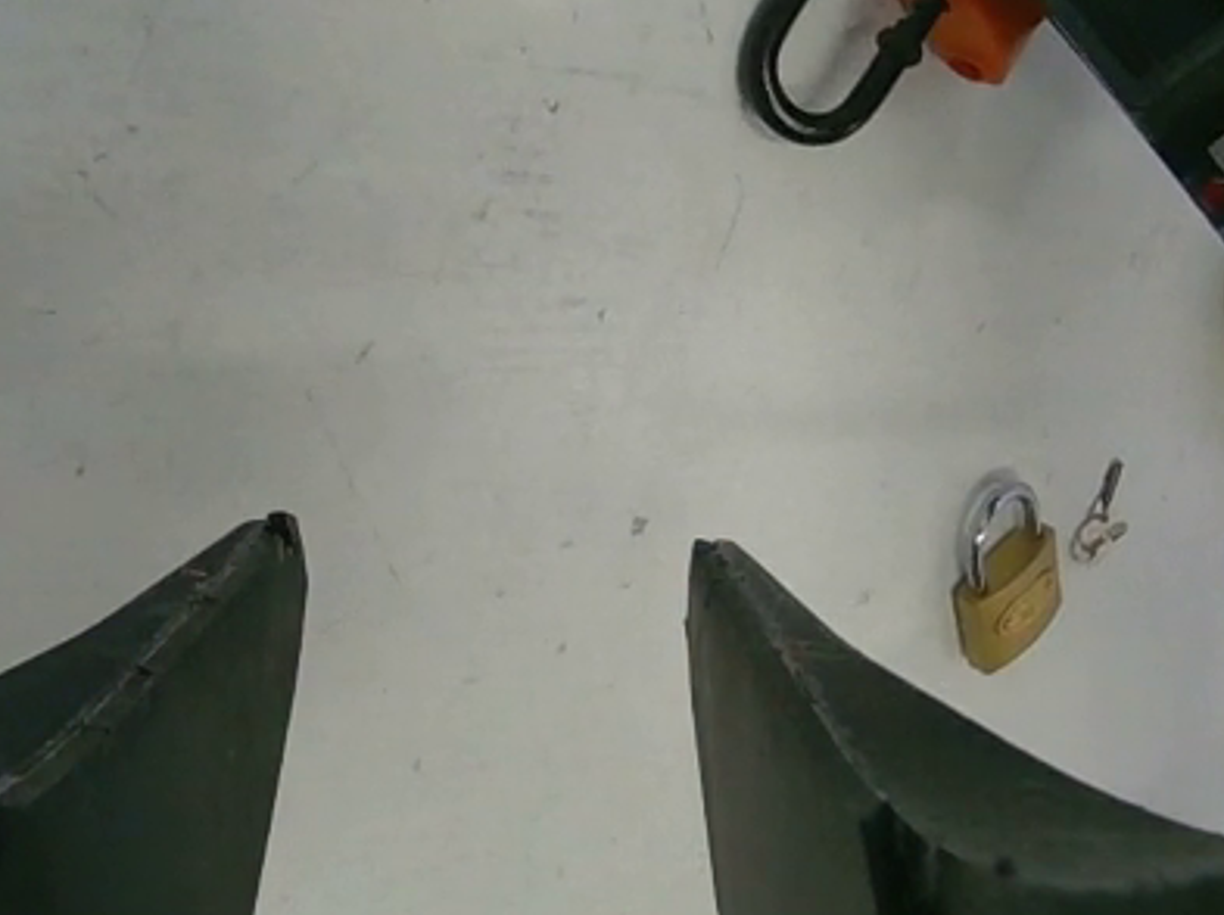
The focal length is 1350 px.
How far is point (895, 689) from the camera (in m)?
0.100
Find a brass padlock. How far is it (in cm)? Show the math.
Position in the image: (1004, 592)
Edge pixels: (1007, 477), (1007, 664)
Size in pixels = 664 - 477 = 187 px
Physical size ~ 5.6 cm
Distance = focal length * physical size / size in pixels = 1350 * 5.6 / 187 = 40.4 cm
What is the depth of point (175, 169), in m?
0.206
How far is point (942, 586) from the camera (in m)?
0.381
